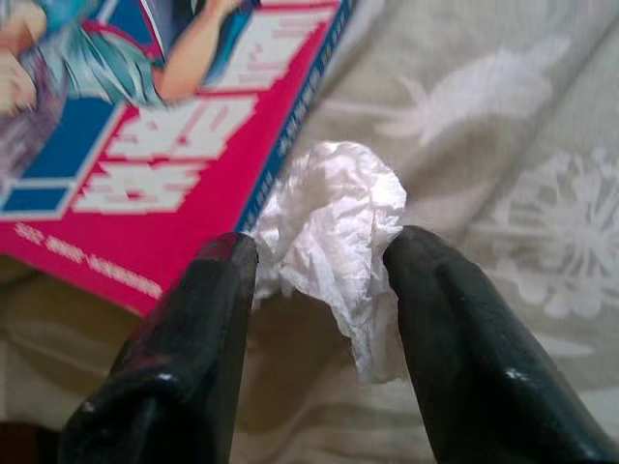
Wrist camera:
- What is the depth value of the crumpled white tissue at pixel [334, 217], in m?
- 0.108 m, roughly.
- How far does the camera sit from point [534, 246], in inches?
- I'd say 4.9 in.
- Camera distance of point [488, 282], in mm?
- I'd estimate 70 mm.
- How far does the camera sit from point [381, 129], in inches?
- The camera is 4.7 in from point [381, 129].
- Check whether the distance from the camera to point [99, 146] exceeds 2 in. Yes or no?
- yes
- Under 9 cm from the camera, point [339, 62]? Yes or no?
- no
